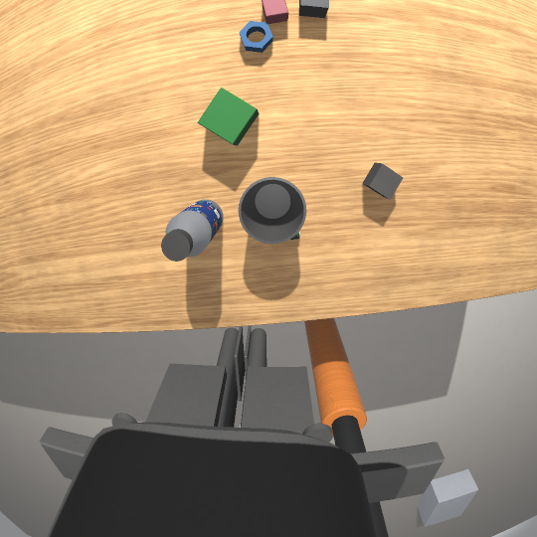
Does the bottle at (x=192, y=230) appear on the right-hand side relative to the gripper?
No
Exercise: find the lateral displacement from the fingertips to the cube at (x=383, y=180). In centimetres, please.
15 centimetres right
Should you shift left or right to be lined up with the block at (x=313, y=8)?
Right
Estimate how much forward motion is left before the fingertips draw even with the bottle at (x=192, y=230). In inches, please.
Roughly 9 inches
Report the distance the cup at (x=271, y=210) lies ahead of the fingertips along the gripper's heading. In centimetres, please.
Roughly 34 centimetres
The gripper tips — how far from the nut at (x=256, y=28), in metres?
Roughly 0.41 metres
